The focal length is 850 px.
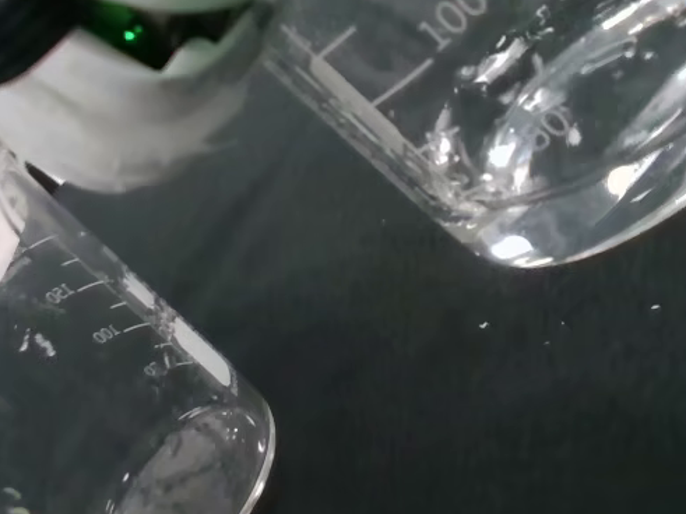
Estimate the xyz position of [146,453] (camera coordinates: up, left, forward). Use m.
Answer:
(-0.043, 0.043, 0.188)

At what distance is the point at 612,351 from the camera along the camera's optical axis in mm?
171

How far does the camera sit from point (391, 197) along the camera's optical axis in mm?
270

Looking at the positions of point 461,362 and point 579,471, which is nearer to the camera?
point 579,471

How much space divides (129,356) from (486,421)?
0.08 meters

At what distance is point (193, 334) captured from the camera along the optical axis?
20.5cm

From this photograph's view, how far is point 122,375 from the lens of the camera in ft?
0.60

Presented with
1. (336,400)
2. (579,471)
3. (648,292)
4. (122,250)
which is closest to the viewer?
(579,471)

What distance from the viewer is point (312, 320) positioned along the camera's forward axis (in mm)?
247

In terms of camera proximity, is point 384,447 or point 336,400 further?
point 336,400

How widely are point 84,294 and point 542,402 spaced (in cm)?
9.6

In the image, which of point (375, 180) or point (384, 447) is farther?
point (375, 180)

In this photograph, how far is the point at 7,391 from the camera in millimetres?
170

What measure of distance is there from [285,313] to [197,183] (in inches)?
5.94

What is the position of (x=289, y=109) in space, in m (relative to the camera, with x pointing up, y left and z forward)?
(0.067, 0.024, 0.386)

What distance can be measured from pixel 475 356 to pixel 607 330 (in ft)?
0.10

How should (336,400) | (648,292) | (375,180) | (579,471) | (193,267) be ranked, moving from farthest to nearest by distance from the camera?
(193,267) → (375,180) → (336,400) → (648,292) → (579,471)

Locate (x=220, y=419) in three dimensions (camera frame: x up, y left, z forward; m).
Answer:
(-0.038, 0.029, 0.200)

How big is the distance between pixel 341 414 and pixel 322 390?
1.3cm

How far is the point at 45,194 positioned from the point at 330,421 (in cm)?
8.5

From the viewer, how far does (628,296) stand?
18.0cm

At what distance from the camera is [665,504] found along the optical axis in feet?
0.47

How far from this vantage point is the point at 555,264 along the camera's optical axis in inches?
7.75
